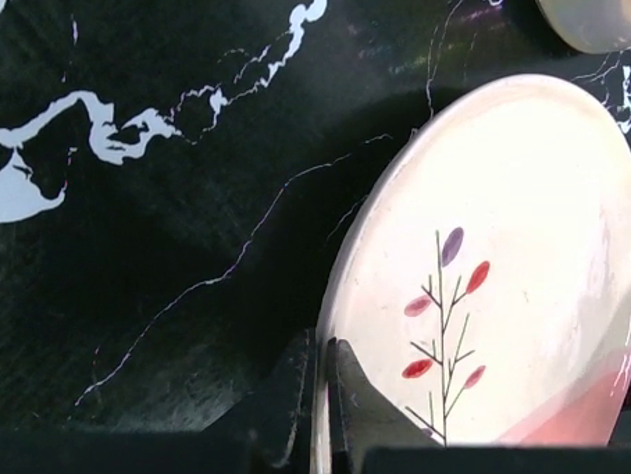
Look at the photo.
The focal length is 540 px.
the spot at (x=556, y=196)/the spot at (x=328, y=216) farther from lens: The spot at (x=556, y=196).
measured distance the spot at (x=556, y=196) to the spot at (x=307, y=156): 10.4 cm.
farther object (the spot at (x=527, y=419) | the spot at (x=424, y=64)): The spot at (x=527, y=419).
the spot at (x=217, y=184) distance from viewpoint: 16.3 cm.
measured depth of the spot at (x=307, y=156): 17.7 cm.
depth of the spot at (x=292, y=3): 16.8 cm.
